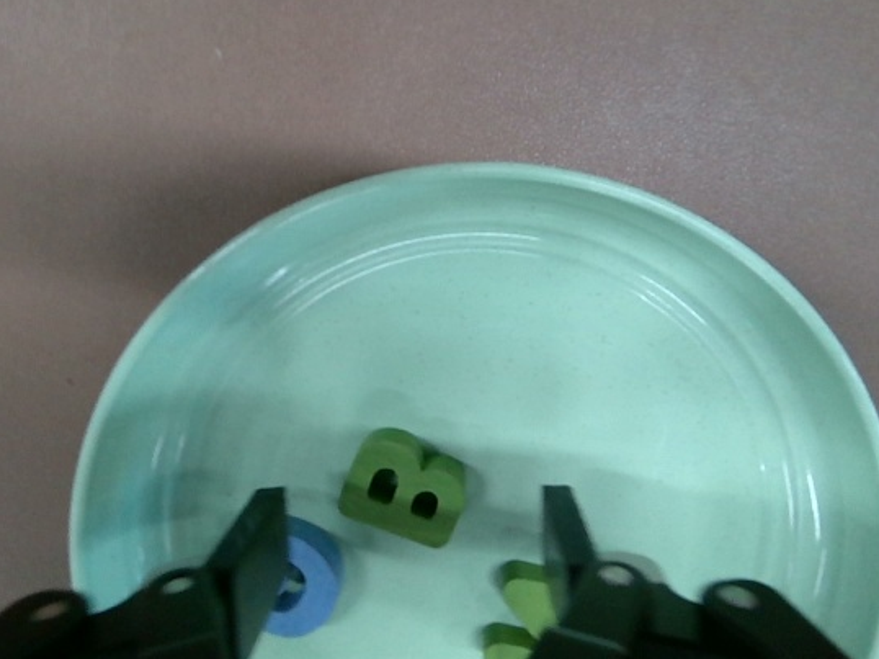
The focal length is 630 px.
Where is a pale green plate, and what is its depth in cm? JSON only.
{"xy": [554, 324], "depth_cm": 16.2}
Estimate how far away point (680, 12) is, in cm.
15.3
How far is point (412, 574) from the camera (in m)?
0.17
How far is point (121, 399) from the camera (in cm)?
14.7
